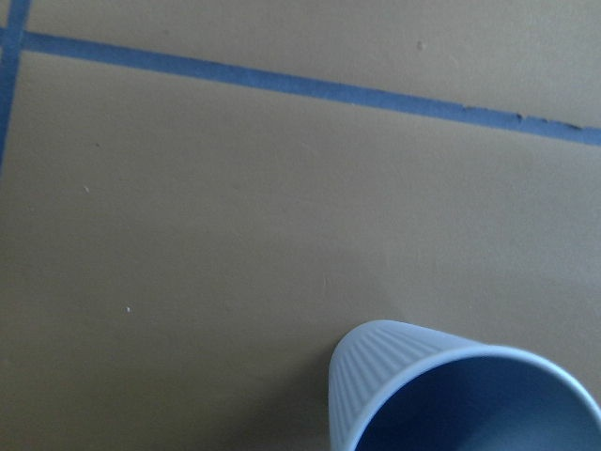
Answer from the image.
Input: Report the depth value at the point at x=352, y=153.
(1) 58.7cm (2) 36.7cm (3) 23.0cm
Output: 3
Input: How far is the point at x=35, y=253 from where the picture was taken?
(1) 9.7cm (2) 14.5cm (3) 21.7cm
Output: 3
Input: Please report the distance between the lens and the point at x=332, y=265.
(1) 5.5cm (2) 22.8cm (3) 46.1cm (4) 11.2cm
Output: 2
Input: From where this photo was taken, how far away is the point at x=547, y=92?
(1) 23.9cm (2) 14.4cm (3) 8.7cm
Output: 1
